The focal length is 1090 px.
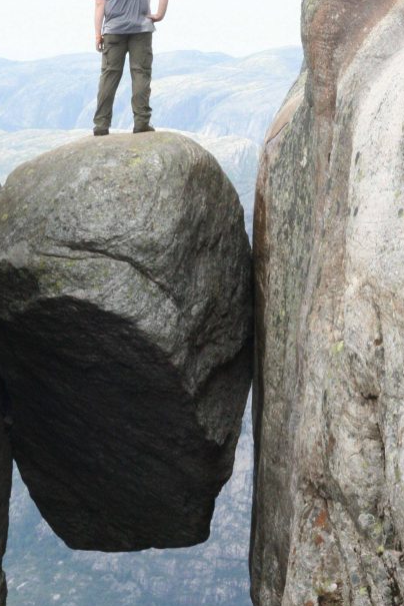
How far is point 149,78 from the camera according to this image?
2209 centimetres

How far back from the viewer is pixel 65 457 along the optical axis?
24.1 m

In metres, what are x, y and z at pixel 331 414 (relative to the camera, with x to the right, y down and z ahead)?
(1.71, 1.47, 14.68)

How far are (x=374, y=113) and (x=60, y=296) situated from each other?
24.1 ft

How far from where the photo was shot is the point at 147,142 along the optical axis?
20797 mm

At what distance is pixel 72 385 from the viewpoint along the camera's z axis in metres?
21.9

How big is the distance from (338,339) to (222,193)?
7.16 m

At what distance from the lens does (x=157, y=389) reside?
21169 mm

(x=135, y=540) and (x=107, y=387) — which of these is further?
(x=135, y=540)

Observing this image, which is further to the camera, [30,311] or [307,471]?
[30,311]

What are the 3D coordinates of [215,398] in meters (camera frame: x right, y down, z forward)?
(0.27, 1.91, 22.16)

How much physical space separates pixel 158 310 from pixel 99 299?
3.62ft

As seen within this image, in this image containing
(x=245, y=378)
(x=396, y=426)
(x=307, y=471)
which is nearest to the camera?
(x=396, y=426)

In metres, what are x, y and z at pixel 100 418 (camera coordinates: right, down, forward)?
(-2.08, 2.36, 22.45)

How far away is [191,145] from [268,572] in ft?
26.9

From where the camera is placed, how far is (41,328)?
20.7 meters

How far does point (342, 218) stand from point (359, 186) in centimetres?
111

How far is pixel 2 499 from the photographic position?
899 inches

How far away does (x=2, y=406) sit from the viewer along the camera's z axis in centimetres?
2283

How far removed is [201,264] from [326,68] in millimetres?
4569

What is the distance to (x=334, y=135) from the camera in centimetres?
1684

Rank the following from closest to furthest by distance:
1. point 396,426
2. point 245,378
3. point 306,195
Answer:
1. point 396,426
2. point 306,195
3. point 245,378

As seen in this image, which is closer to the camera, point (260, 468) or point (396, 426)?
point (396, 426)
